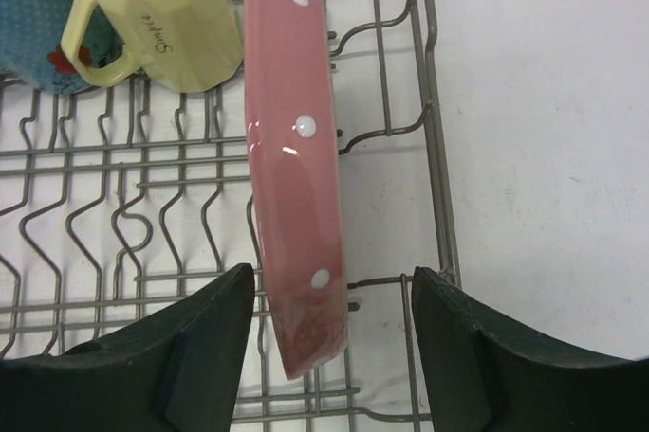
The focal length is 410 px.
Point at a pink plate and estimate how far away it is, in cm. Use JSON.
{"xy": [288, 83], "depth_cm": 12.4}
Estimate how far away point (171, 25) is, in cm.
25.9
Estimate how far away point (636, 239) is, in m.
0.310
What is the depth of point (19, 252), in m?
0.299
